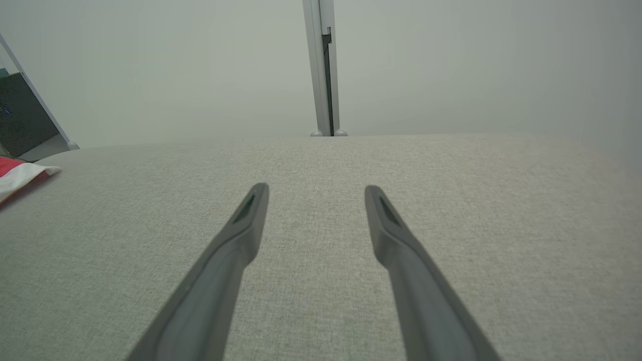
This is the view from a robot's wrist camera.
Guess how far the point at <233, 277> is from the lens. (Unit: inches) Just the number. -> 2.8
Guess how far the point at <308, 21> is from the lens. (Unit: inches) Just the number. -> 22.2
Guess how far the point at <467, 345> is from the lens. (Unit: inches) Just the number. -> 2.0
Guess how far the point at <475, 50> is from the lens. (Unit: inches) Just the number. -> 21.1
Guess how far the point at <445, 159> is from the lens. (Unit: inches) Just the number. -> 12.1
Guess how far the point at <82, 200> is from the lens. (Unit: inches) Just the number. -> 12.2
